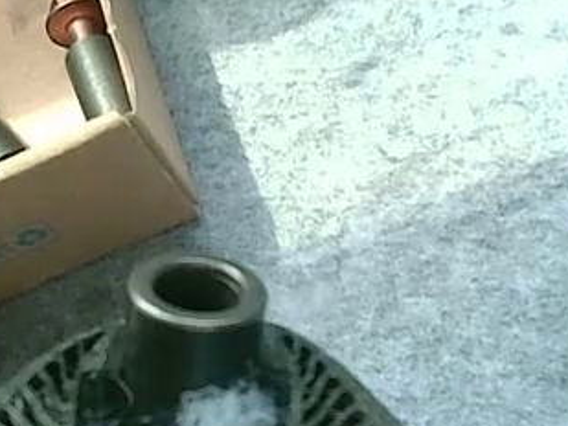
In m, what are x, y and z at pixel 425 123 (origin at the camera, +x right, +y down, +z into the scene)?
(0.037, -0.023, 0.219)

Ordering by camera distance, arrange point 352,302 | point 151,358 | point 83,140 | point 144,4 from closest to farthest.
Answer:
1. point 151,358
2. point 83,140
3. point 352,302
4. point 144,4

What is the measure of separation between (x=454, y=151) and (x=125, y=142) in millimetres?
84

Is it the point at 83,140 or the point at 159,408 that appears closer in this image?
the point at 159,408

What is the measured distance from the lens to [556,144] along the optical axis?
8.18 inches

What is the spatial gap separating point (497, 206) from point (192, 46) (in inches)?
4.07

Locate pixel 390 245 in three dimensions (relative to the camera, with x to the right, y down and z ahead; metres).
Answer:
(0.026, 0.008, 0.207)

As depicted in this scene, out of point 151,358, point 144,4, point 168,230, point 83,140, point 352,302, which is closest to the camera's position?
point 151,358

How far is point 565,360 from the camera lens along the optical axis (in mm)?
186

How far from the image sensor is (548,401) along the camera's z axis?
18.4cm

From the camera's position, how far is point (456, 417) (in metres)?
0.19

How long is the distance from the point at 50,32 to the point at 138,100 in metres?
0.07

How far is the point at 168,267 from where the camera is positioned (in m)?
0.12

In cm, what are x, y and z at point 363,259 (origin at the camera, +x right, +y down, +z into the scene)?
(1.9, 1.2, 20.7)

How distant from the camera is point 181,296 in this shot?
4.65 inches

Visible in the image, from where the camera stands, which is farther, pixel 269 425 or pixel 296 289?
pixel 296 289

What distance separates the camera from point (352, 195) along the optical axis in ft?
0.71

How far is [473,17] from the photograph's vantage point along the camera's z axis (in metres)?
0.23

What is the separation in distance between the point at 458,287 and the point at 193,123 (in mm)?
88

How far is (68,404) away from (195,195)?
11.9 cm

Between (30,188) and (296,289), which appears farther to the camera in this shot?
(296,289)

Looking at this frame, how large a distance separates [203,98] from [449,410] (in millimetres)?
111

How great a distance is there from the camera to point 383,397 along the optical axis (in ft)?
0.63
